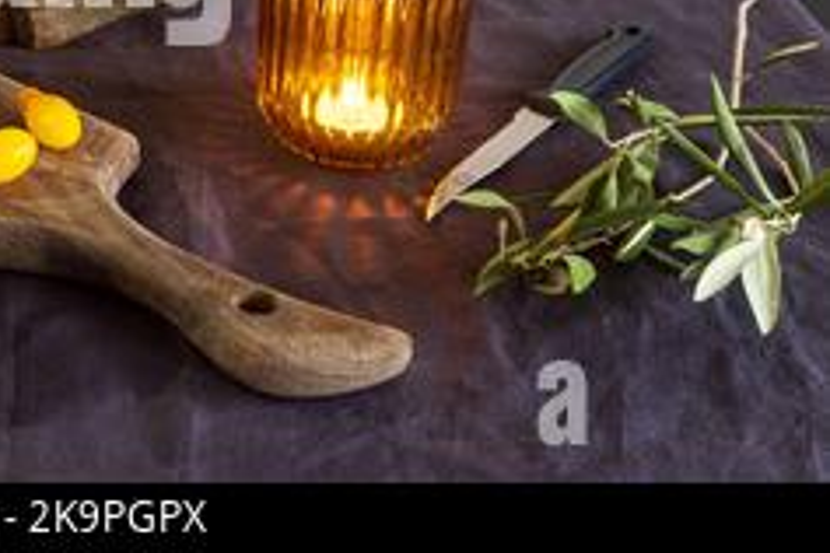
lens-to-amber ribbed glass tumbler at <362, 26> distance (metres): 1.155
